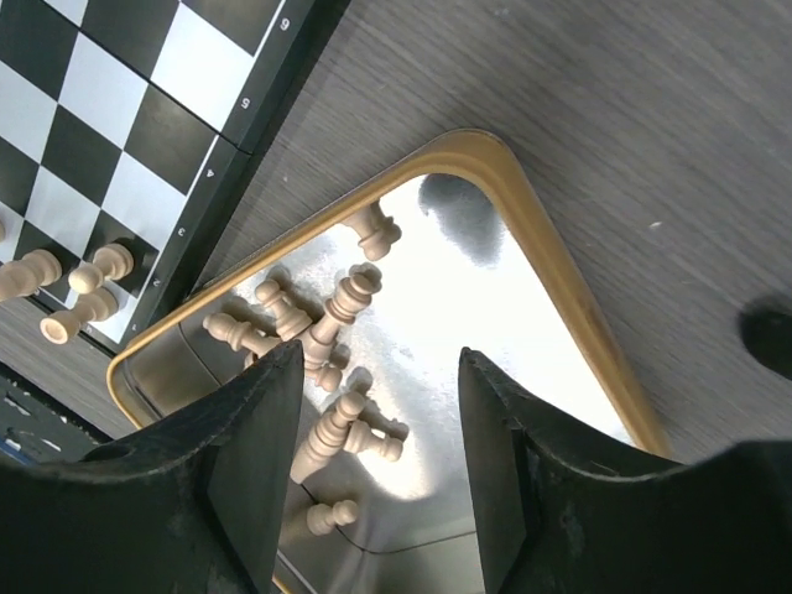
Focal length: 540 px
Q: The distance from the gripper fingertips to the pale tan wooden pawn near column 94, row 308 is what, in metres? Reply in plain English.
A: The pale tan wooden pawn near column 94, row 308 lies roughly 0.165 m from the fingertips.
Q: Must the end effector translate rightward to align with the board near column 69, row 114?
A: no
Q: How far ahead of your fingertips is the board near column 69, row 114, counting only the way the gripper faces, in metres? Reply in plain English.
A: Ignoring sideways offset, the board near column 69, row 114 is ahead of the fingertips along the tool axis by 0.113 m.
